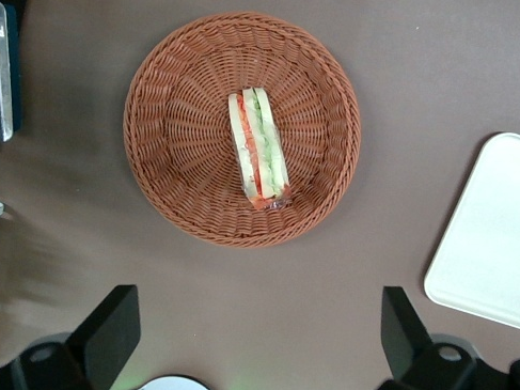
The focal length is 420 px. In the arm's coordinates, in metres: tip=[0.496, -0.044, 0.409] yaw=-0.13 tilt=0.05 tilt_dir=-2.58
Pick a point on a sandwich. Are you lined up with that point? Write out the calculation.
Sandwich: pixel (257, 150)
Spot straight below the gripper: (295, 140)
Gap right in the picture ≈ -0.041 m
Gap up in the picture ≈ 0.002 m
Picture right, in the arm's axes = (cos(yaw), sin(yaw)) = (cos(-0.13), sin(-0.13)) = (0.992, -0.130)
Picture up, in the arm's axes = (-sin(yaw), cos(yaw)) = (0.130, 0.992)
Move = gap right · picture right + gap up · picture up = -0.041 · (0.992, -0.130) + 0.002 · (0.130, 0.992) = (-0.040, 0.007) m
Goal = tip + move = (0.496, -0.044) + (-0.040, 0.007) = (0.456, -0.037) m
Length of the move = √((-0.040)² + 0.007²) = 0.041 m
Lined up (within 0.02 m)? 0.041 ≥ 0.02, so no
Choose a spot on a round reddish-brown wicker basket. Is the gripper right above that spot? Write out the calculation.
Round reddish-brown wicker basket: pixel (174, 111)
Spot straight below the gripper: (295, 140)
Gap right in the picture ≈ -0.160 m
Gap up in the picture ≈ 0.039 m
Picture right, in the arm's axes = (cos(yaw), sin(yaw)) = (cos(-0.13), sin(-0.13)) = (0.992, -0.130)
Picture up, in the arm's axes = (-sin(yaw), cos(yaw)) = (0.130, 0.992)
Move = gap right · picture right + gap up · picture up = -0.160 · (0.992, -0.130) + 0.039 · (0.130, 0.992) = (-0.154, 0.059) m
Goal = tip + move = (0.496, -0.044) + (-0.154, 0.059) = (0.342, 0.015) m
Length of the move = √((-0.154)² + 0.059²) = 0.165 m
Lined up (within 0.02 m)? 0.165 ≥ 0.02, so no
